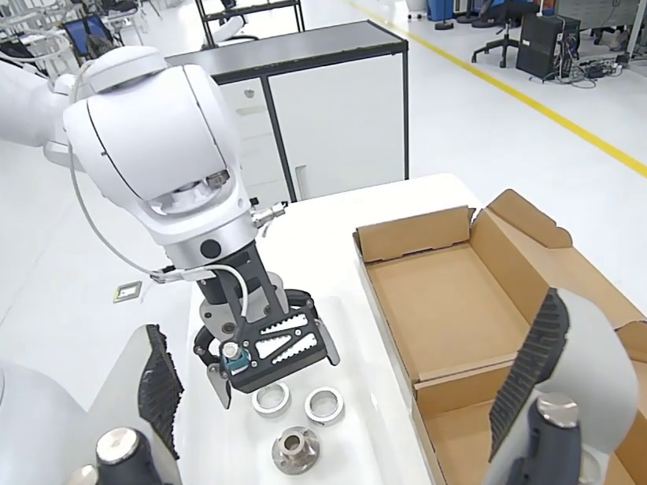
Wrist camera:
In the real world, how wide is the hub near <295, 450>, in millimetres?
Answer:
54
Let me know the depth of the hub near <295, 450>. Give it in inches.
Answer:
16.9
